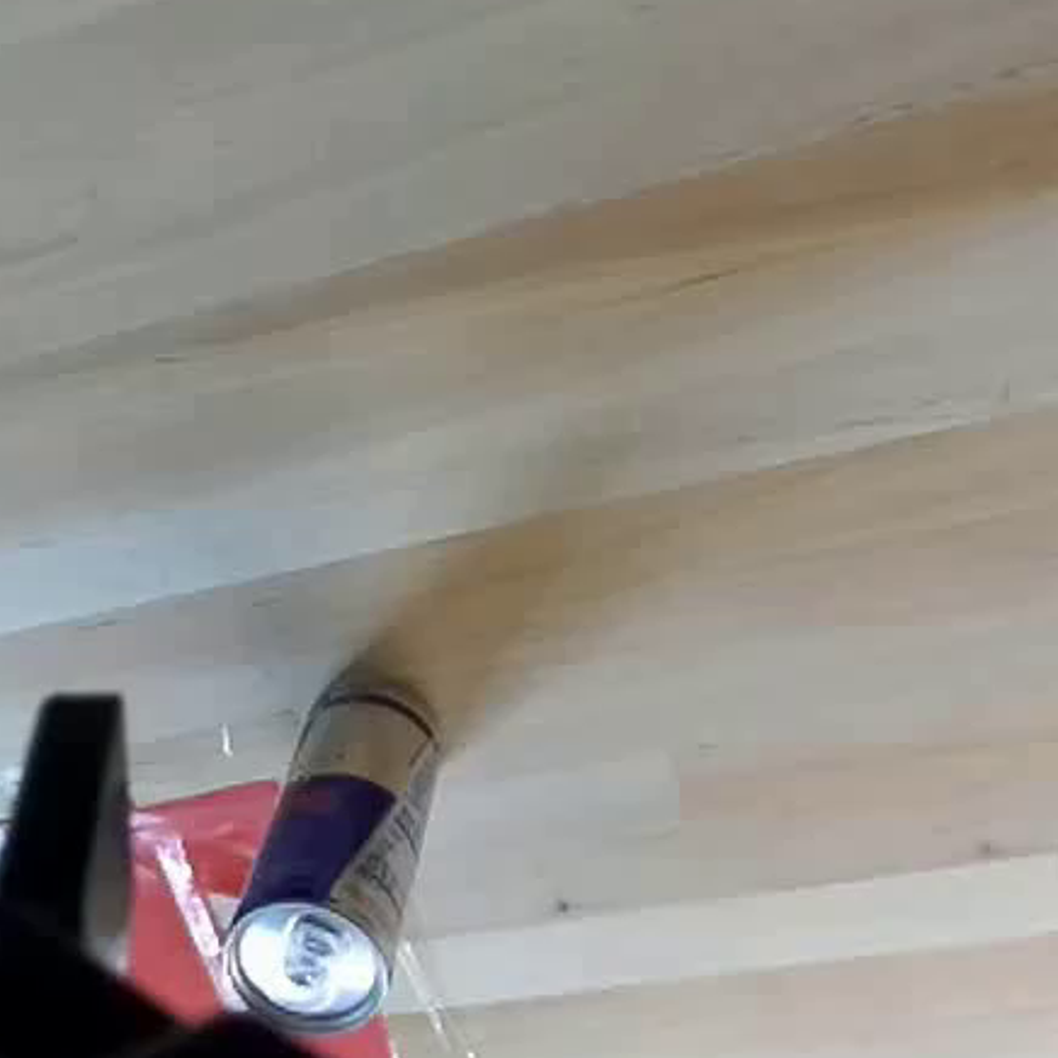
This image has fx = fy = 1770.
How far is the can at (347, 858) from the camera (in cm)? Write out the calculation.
Actual size ≈ 4.9 cm
Endpoints: (264, 839), (413, 874)
Size in pixels = √((413 − 264)² + (874 − 839)²) = 153 px
Distance from the camera = focal length × actual size / size in pixels = 1770 × 4.9 / 153 = 56.7 cm
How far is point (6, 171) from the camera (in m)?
0.593
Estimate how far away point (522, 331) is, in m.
0.579
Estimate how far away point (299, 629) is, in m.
0.648
